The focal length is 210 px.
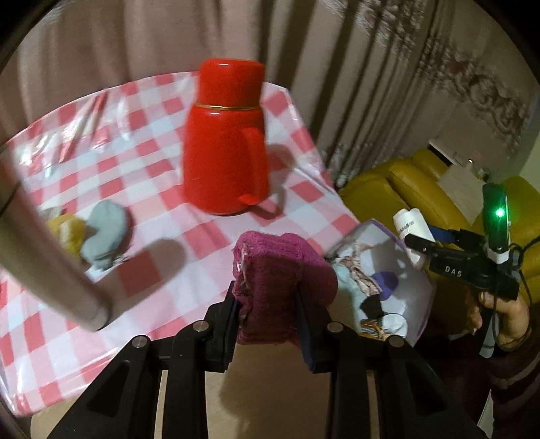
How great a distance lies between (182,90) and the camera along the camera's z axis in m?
0.46

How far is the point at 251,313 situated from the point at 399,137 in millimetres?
1785

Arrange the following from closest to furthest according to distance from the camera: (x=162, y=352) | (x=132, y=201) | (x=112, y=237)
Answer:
(x=162, y=352), (x=112, y=237), (x=132, y=201)

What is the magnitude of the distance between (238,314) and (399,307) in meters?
0.50

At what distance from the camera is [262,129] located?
0.24m

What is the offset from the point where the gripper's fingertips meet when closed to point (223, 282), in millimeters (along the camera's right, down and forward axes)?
(-53, 27, 122)

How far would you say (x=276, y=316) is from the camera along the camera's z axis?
0.330 feet

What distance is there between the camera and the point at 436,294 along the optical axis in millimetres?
577

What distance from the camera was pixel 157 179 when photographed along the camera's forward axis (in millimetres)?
356

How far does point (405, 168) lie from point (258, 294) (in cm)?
72.3

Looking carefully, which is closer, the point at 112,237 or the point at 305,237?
the point at 112,237

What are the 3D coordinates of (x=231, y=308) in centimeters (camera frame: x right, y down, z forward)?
(-1.6, 3.4, 8.8)

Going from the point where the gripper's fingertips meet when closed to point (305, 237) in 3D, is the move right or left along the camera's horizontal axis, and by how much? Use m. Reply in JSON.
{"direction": "right", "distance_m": 0.062}

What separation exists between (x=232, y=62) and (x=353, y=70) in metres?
0.74

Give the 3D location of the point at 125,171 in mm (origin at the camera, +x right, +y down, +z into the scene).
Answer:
(-303, -132, 358)

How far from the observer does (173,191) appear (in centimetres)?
34.0

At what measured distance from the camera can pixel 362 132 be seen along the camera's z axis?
1.03m

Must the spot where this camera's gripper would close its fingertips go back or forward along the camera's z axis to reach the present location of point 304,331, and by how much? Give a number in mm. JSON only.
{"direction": "back", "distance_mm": 51}

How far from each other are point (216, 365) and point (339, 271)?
16.52 inches

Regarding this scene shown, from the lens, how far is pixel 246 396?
16.9 cm

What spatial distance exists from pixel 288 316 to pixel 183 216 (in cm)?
25.9

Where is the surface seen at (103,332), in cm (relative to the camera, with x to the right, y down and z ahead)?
(-19.6, 12.0, 17.1)

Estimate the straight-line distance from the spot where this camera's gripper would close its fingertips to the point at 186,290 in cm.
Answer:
14.8

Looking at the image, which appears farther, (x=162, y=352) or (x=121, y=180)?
(x=121, y=180)

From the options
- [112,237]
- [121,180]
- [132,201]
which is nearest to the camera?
[112,237]

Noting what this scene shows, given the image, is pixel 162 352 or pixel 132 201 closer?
pixel 162 352

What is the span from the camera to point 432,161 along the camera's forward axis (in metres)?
0.91
